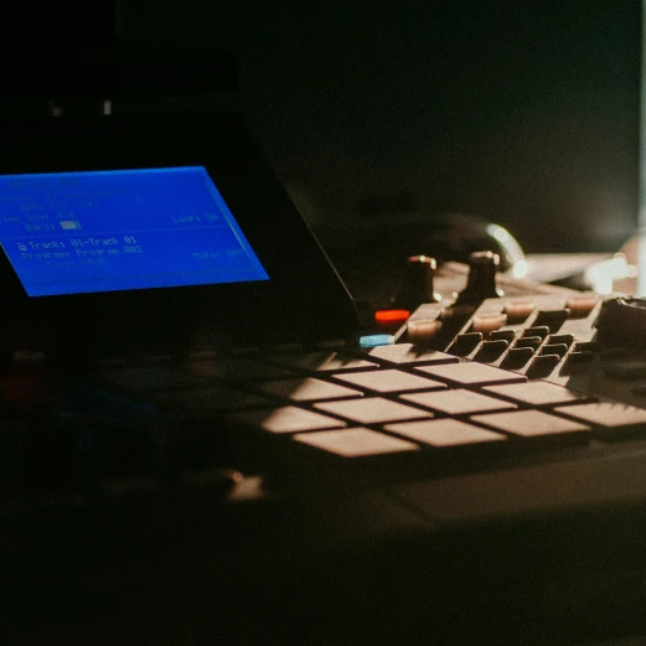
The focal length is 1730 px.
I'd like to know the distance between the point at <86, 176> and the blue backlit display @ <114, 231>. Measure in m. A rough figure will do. 0.03 meters.
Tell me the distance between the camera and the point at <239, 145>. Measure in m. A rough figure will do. 0.71 meters.
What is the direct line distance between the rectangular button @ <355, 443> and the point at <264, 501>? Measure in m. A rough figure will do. 0.03 meters.
